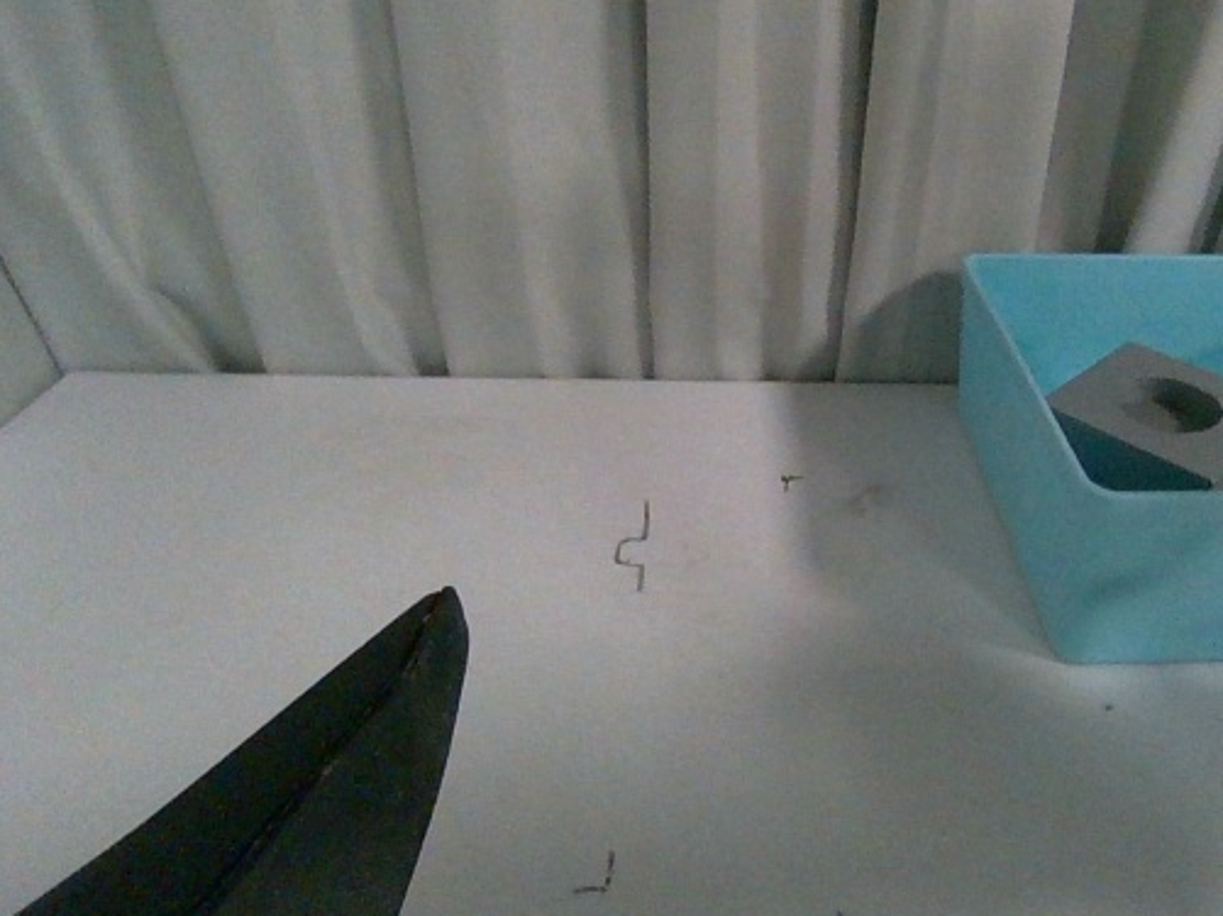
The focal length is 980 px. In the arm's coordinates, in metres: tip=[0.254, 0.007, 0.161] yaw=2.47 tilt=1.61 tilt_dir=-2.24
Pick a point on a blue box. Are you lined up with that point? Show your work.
Blue box: at (1192, 565)
Going straight down, the gripper lands: below the image
Error right in the image ≈ 0.179 m
Error up in the image ≈ 0.242 m
Image right, in the arm's axes = (cos(yaw), sin(yaw)) = (cos(2.47), sin(2.47)) = (-0.783, 0.622)
Image up, in the arm's axes = (-sin(yaw), cos(yaw)) = (-0.622, -0.783)
Move = error right × image right + error up × image up = 0.179 × (-0.783, 0.622) + 0.242 × (-0.622, -0.783) = (-0.291, -0.078) m
Target = tip + move = (0.254, 0.007) + (-0.291, -0.078) = (-0.037, -0.071) m
Length of the move = √((-0.291)² + (-0.078)²) = 0.301 m
Lined up (within 0.02 m)? 0.301 ≥ 0.02, so no
